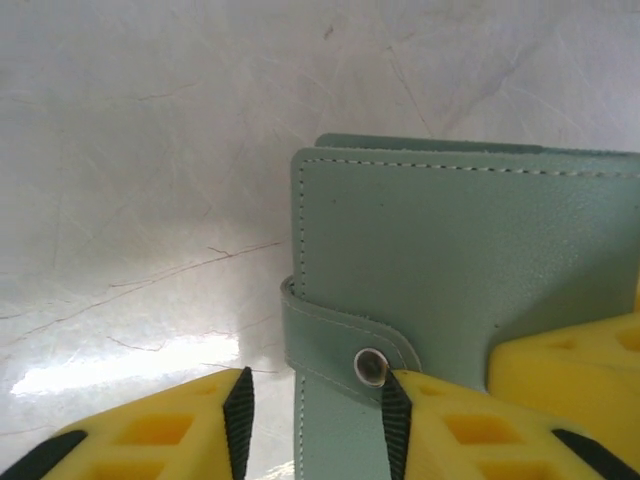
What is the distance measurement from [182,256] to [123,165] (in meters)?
0.033

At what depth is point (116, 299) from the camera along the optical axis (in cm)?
12.2

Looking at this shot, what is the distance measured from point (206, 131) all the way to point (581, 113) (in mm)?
176

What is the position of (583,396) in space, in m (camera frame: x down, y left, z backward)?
(0.029, -0.051, -0.073)

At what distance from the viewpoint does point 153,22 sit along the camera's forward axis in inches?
4.28

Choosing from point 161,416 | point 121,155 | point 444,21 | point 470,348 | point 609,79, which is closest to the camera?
point 161,416

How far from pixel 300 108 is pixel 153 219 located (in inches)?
2.35

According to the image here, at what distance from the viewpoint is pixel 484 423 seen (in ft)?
0.228

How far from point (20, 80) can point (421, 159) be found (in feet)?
0.338

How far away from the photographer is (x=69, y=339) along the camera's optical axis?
0.119 m

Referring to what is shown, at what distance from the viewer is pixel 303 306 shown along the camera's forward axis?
0.105m

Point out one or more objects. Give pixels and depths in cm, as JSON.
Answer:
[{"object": "card holder", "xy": [460, 250], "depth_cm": 8.6}]

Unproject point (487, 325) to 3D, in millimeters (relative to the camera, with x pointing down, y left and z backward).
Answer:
(19, -39, -88)

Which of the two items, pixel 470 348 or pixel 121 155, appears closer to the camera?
pixel 470 348

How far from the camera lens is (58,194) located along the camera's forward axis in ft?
0.359

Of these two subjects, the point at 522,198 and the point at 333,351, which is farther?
the point at 333,351

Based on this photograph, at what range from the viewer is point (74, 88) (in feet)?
0.345

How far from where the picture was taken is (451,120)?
157 millimetres
